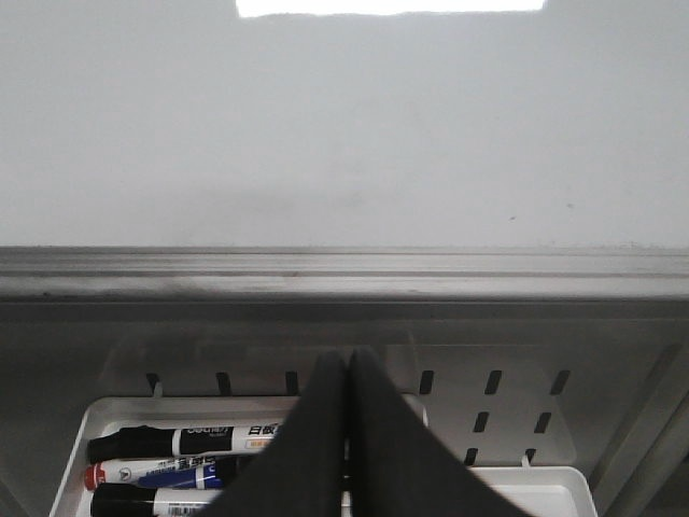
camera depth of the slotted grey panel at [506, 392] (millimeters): 315
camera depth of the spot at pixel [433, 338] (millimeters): 274
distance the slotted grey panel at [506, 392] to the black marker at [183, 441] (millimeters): 188
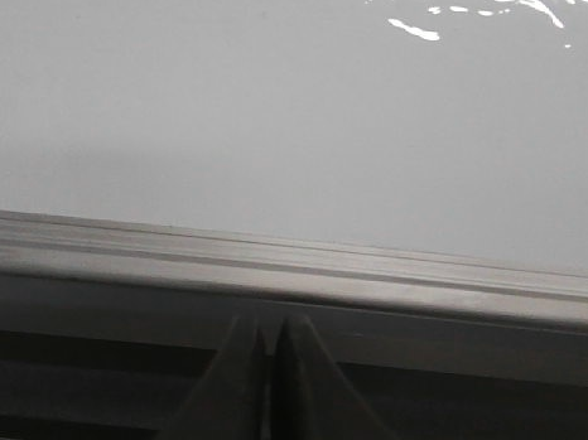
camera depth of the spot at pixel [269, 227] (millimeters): 213
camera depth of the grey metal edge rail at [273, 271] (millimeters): 209
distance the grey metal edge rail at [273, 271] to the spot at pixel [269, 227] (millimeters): 15
